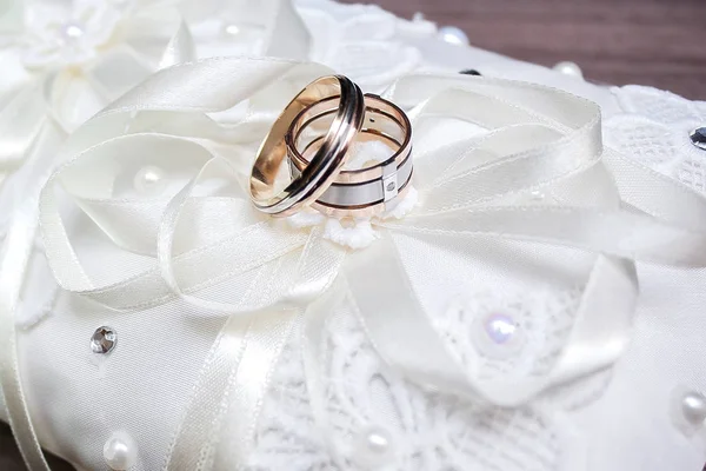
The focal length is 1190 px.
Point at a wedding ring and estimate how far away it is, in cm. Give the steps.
Location: (318, 159)
Opposite edges: (264, 211), (352, 81)
Size in pixels = sqrt((352 - 264)**2 + (211 - 81)**2) = 157 px
Real size ~ 2.3 cm
Distance from the camera = focal length * real size / size in pixels = 1190 * 2.3 / 157 = 17.4 cm
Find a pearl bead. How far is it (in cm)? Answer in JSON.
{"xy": [497, 336], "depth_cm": 17.5}
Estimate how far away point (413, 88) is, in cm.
20.4
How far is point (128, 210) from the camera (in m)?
0.19
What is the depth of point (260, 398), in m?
0.17
